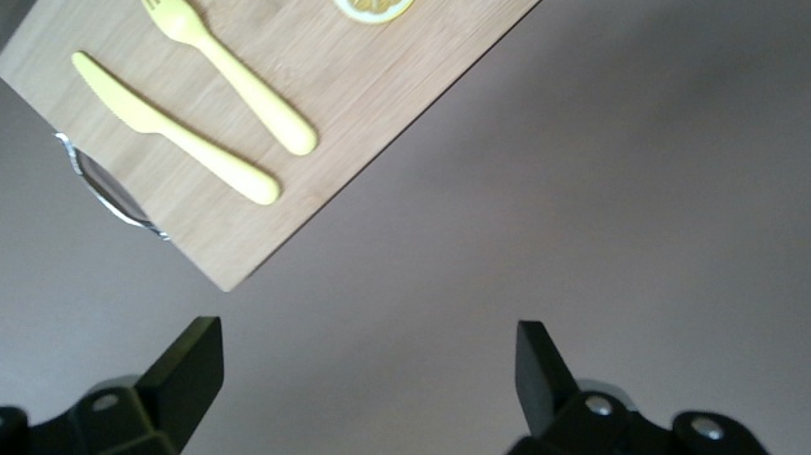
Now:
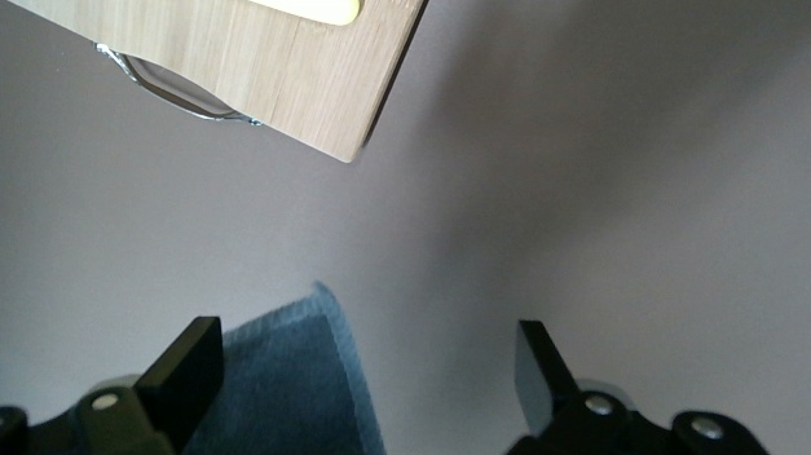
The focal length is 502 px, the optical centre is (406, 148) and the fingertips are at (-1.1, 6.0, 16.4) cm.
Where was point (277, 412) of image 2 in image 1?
out of view
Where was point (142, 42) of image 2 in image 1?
[100, 149]
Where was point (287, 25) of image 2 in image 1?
[221, 186]
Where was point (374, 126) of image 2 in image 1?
[254, 272]
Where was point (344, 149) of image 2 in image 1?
[227, 281]
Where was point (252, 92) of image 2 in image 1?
[174, 217]
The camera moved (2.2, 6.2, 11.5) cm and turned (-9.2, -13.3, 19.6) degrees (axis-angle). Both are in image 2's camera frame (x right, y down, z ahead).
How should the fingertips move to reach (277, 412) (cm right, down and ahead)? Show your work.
Same point in image 1: out of view, so can't triangulate
Depth by eye ≈ 14.4 cm
Right of the camera ≈ -3.8 cm
Down from the camera ≈ 7.7 cm
Offset = (right, down, depth) − fingertips = (-3.8, 7.7, 14.4) − (-1.1, 6.0, 16.4) = (-2.7, 1.7, -2.0) cm
Between the fingers? maybe
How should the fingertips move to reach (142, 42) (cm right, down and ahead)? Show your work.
Same point in image 1: (100, 149)
Lens distortion: small
Without the rotation = (100, 149) rotated by (9.2, 13.3, -19.6) degrees = (244, 147)
Parallax in y = 147 − 42 = 105 px
Pixels from centre = 147 − 148 = -1 px
Depth = (focal length × move down − pixels from centre × move ahead) ÷ parallax = (502 × 6.2 − (-1) × 11.5) ÷ 105 = (3112.4 − (-11.5)) ÷ 105 = 3123.9 ÷ 105 = 29.8 cm
Right of the camera ≈ -15.9 cm
Down from the camera ≈ -6.4 cm
Offset = (right, down, depth) − fingertips = (-15.9, -6.4, 29.8) − (-1.1, 6.0, 16.4) = (-14.8, -12.4, 13.4) cm
Between the fingers? no
